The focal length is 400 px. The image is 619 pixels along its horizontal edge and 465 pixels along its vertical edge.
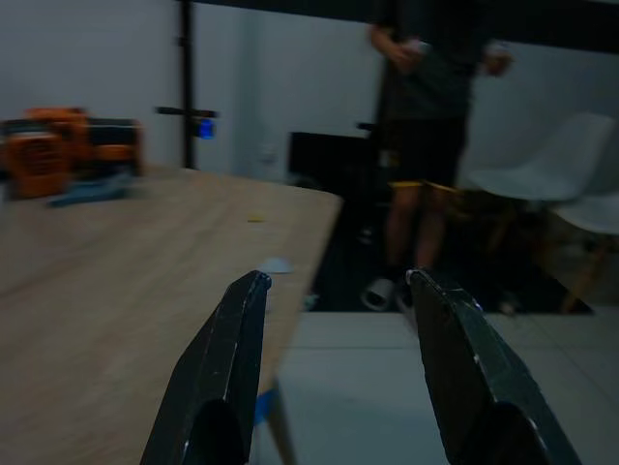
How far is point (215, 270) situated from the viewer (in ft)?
1.360

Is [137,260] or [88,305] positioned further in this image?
[137,260]

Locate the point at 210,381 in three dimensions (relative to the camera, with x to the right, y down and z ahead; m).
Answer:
(-0.018, 0.026, 0.068)

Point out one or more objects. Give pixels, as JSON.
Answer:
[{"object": "white chair", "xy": [547, 175]}]

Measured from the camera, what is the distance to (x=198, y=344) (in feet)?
0.257

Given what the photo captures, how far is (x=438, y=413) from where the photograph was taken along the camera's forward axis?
84mm

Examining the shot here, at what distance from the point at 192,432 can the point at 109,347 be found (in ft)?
0.938

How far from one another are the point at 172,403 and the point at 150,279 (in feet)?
1.150

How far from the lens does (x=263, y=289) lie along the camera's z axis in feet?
0.326

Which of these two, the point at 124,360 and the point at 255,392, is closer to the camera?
the point at 255,392

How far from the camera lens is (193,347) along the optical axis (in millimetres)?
79

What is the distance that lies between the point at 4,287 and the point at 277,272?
0.254 metres

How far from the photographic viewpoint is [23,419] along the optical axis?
0.795ft

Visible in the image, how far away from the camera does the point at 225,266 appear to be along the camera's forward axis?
42.4 centimetres

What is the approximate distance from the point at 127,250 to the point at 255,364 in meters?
0.401

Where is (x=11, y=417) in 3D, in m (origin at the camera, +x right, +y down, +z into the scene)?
(-0.188, 0.115, 0.244)

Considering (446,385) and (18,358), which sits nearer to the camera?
(446,385)

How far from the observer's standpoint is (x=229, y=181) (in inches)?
26.71
